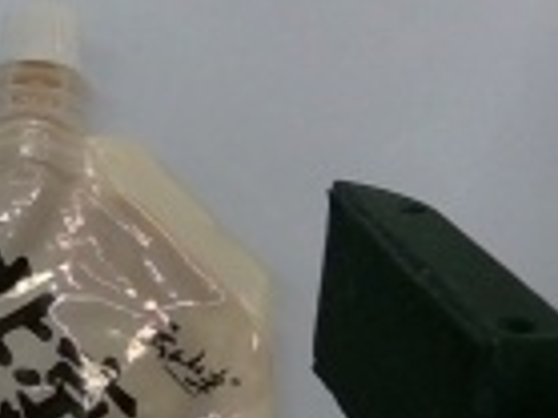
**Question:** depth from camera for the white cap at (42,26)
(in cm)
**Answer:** 19.3 cm

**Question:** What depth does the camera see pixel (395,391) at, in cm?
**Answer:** 8.8 cm

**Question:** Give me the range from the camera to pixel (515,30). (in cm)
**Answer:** 24.5 cm

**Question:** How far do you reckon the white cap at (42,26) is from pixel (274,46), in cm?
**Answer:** 5.6 cm

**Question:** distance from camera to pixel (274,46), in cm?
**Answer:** 21.4 cm

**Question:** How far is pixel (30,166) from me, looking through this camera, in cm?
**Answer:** 16.3 cm

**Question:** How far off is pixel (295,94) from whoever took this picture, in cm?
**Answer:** 20.7 cm

